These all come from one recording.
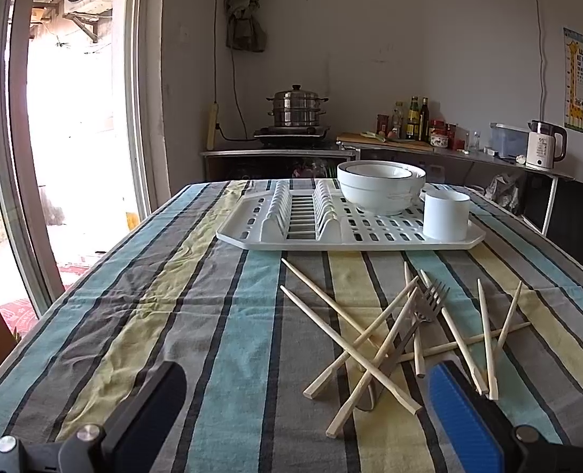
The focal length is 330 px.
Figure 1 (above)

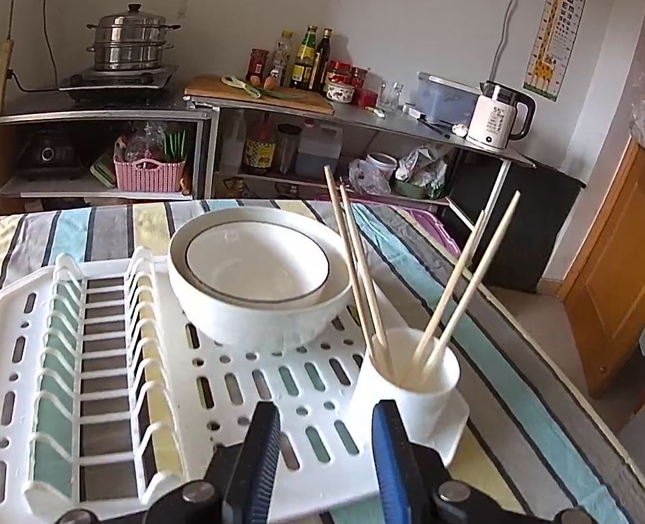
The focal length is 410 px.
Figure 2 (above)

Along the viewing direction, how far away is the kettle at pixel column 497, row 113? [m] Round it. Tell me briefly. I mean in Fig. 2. About 1.25 metres from the camera.
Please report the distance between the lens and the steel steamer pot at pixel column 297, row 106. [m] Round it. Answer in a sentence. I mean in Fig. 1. The depth is 1.53 metres.
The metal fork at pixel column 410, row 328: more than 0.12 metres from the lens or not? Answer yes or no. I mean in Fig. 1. yes
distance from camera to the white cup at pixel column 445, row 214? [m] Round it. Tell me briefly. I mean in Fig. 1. 0.41 metres.
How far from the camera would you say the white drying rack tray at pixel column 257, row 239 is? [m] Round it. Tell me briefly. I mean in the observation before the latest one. Close to 0.44 metres.
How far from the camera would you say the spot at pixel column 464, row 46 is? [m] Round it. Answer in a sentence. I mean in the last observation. The camera is 1.52 metres from the spot at pixel column 464, row 46.
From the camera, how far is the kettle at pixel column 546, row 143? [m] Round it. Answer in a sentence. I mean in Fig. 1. The kettle at pixel column 546, row 143 sits about 1.15 metres away.
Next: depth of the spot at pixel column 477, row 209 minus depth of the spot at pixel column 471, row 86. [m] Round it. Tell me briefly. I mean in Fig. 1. Close to -0.92 metres.
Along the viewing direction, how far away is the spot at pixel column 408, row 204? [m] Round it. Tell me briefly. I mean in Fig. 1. About 0.52 metres from the camera.
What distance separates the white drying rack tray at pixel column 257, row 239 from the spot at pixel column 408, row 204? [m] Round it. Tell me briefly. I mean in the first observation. roughly 0.26 metres
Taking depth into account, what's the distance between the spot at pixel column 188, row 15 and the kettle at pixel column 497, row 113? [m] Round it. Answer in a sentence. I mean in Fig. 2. It's about 1.16 metres.
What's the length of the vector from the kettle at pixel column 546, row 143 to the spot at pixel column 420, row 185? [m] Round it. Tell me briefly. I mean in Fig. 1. Estimated: 1.22 metres.
